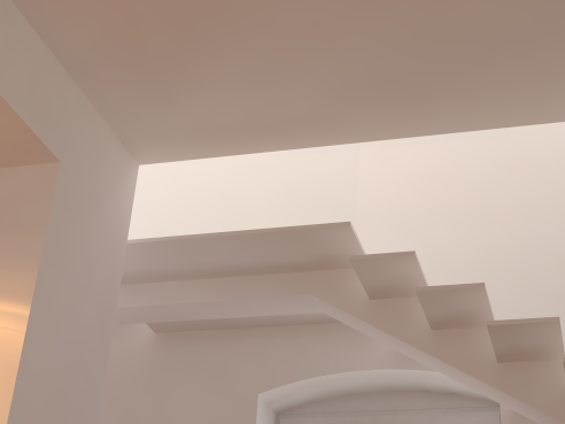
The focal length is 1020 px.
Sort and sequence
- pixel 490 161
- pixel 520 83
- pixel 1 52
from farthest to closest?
1. pixel 490 161
2. pixel 520 83
3. pixel 1 52

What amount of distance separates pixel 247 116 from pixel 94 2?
95 centimetres

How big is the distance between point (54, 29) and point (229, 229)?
2308 millimetres

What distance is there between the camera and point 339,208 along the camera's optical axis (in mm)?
6050

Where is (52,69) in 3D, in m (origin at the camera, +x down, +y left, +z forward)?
(-0.60, 0.97, 4.27)

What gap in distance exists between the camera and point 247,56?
4.22 m

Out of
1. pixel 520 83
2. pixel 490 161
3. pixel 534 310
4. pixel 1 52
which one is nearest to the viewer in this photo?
pixel 1 52

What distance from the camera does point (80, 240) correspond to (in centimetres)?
441

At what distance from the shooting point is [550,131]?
5890mm

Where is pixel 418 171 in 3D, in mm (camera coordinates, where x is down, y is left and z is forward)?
(-239, -807, 6011)

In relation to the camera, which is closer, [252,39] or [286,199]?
[252,39]

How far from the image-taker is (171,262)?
514 centimetres

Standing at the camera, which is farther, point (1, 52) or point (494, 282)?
point (494, 282)

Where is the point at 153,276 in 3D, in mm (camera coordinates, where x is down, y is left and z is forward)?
(329, 665, 5296)

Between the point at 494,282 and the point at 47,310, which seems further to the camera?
the point at 494,282

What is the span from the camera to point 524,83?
14.0 ft

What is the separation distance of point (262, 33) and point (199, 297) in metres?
1.67

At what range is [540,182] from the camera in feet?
18.9

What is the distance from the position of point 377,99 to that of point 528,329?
117 cm

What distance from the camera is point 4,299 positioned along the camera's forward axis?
4027mm

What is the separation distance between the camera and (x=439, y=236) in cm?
577

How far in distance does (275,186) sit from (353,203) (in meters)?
0.52

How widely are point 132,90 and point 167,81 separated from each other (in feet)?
0.59
